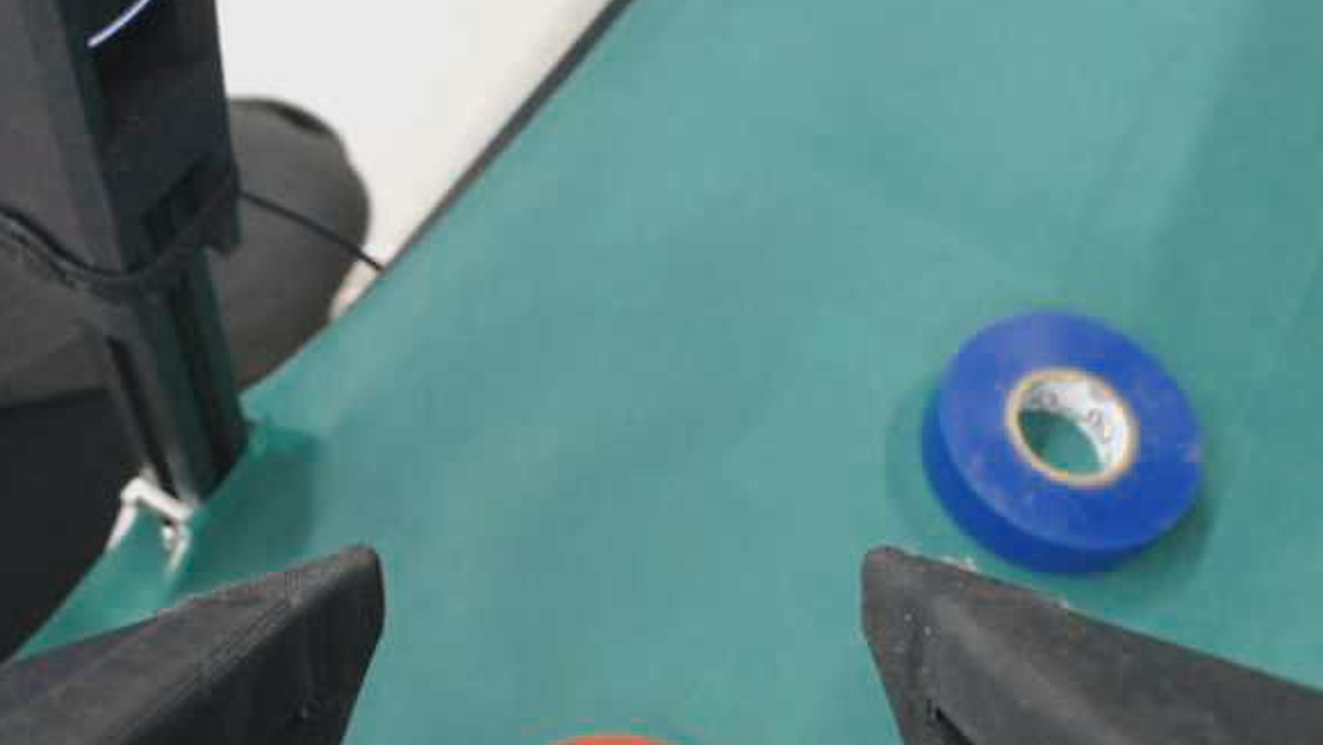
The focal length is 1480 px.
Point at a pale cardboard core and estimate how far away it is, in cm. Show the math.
Position in the image: (1069, 395)
Opposite edges: (1024, 378), (1119, 473)
Span in pixels = sqrt((1119 - 1024)^2 + (473 - 378)^2) = 134 px
True span: about 3.6 cm
Distance = focal length * true span / span in pixels = 1480 * 3.6 / 134 = 39.8 cm
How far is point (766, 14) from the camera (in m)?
0.466
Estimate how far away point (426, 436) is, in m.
0.386
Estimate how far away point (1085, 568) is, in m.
0.390
